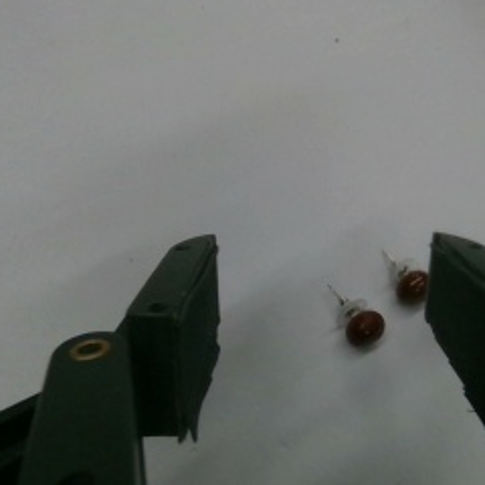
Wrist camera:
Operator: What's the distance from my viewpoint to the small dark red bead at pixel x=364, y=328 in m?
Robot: 0.121 m
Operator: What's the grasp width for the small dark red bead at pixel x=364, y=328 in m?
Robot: 0.010 m
